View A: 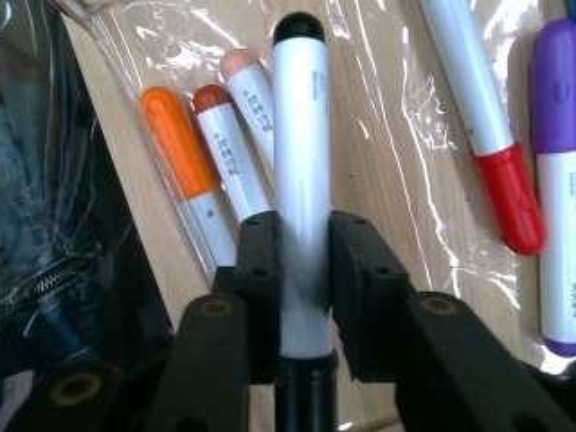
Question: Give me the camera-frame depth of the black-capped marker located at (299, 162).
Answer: around 92 millimetres

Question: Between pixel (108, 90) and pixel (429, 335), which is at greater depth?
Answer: pixel (108, 90)

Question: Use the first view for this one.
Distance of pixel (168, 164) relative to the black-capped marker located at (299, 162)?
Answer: around 91 millimetres

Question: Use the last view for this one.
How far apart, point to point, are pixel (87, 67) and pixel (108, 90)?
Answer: around 13 millimetres

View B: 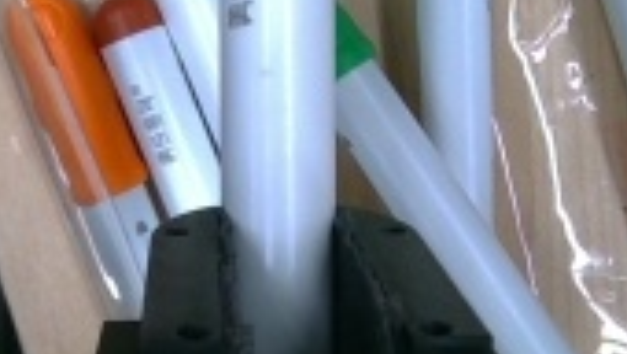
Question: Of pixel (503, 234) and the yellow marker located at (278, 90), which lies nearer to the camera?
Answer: the yellow marker located at (278, 90)

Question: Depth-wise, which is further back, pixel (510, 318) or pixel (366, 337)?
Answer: pixel (510, 318)

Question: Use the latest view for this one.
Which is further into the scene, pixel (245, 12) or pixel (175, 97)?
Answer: pixel (175, 97)

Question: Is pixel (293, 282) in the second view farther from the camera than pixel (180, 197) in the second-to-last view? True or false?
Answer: false

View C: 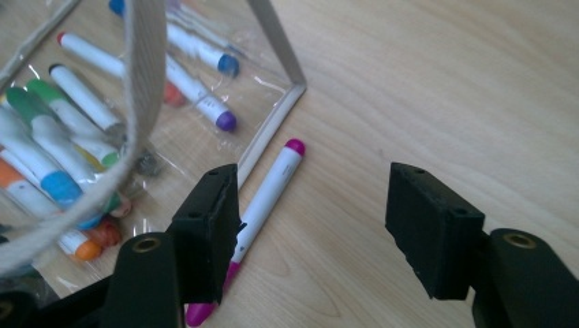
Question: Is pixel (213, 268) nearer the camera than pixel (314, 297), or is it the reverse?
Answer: pixel (213, 268)

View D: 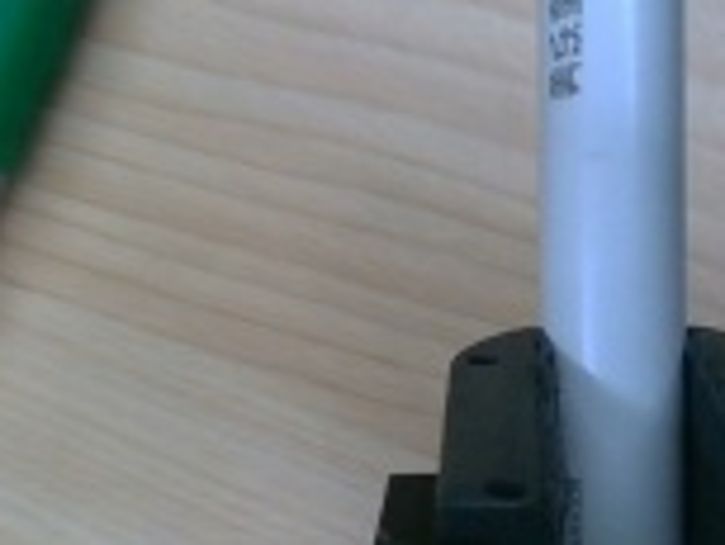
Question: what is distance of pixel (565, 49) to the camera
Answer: around 102 millimetres

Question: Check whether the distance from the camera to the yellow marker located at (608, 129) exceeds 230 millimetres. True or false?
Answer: false

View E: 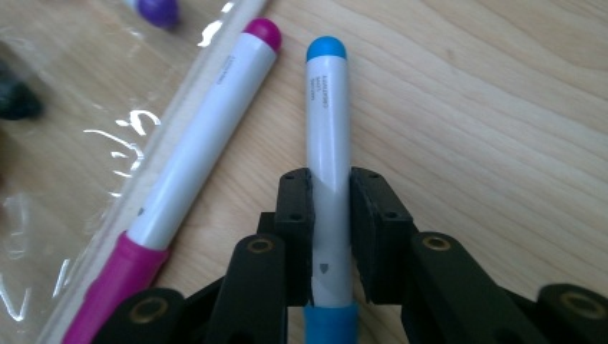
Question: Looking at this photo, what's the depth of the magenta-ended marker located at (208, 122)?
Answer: around 107 millimetres

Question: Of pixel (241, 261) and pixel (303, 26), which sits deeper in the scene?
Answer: pixel (303, 26)

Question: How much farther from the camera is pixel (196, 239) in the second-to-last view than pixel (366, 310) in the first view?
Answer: 107 millimetres

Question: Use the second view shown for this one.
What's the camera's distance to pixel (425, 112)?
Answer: around 175 millimetres

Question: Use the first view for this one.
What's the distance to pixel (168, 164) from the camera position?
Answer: around 165 millimetres

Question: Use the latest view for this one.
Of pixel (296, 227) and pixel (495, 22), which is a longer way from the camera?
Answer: pixel (495, 22)

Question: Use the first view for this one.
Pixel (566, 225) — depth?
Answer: around 157 millimetres

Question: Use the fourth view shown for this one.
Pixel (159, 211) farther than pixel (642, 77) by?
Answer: around 88 millimetres

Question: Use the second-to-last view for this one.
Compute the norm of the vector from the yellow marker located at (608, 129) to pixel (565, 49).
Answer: around 10 millimetres

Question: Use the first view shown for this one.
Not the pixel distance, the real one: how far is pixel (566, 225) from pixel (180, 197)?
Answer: around 154 millimetres

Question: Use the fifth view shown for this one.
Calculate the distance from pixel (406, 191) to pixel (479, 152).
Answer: around 29 millimetres

